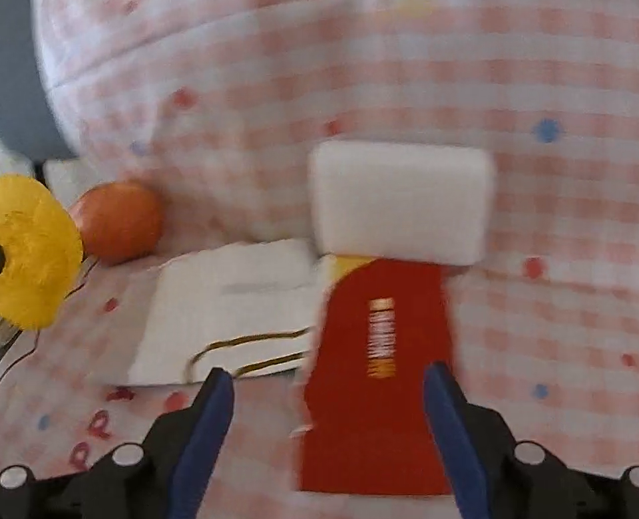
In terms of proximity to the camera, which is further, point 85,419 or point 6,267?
point 85,419

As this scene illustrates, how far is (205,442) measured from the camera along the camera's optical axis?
8.7 cm

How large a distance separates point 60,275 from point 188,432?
0.18m

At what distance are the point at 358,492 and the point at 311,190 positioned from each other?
0.17m

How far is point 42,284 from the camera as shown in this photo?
0.20 meters

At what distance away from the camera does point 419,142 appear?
0.23m

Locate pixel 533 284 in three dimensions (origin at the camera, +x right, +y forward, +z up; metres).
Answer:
(0.137, 0.237, -0.015)

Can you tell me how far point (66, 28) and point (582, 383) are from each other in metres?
0.42

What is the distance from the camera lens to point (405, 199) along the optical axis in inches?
9.04

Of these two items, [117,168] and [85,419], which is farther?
[117,168]

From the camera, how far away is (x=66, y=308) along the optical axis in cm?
28.8

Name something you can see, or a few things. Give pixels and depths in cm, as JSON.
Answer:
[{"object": "sponge", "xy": [401, 202], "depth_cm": 23.1}, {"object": "apple", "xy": [122, 222], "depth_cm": 30.3}, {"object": "wrapper", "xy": [381, 379], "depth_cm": 18.8}, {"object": "napkin", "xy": [221, 312], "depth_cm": 24.6}, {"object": "cloth", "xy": [594, 293], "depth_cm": 22.4}]

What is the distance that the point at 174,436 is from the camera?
0.08 m

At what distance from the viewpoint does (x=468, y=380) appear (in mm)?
188

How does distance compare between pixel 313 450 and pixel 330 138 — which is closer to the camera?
pixel 313 450

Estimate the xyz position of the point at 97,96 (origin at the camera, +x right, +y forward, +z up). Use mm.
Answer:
(-172, 269, 128)

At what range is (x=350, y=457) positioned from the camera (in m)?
0.16

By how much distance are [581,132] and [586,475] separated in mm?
195
